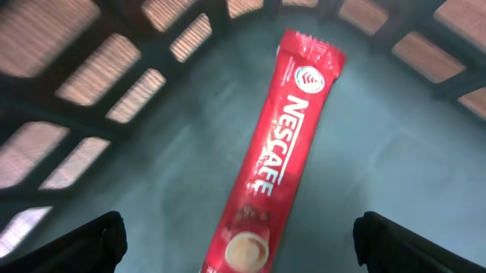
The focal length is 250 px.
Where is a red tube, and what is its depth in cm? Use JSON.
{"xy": [241, 251], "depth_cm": 10.8}
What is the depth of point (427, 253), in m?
0.06
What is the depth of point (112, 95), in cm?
12.6
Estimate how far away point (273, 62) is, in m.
0.13
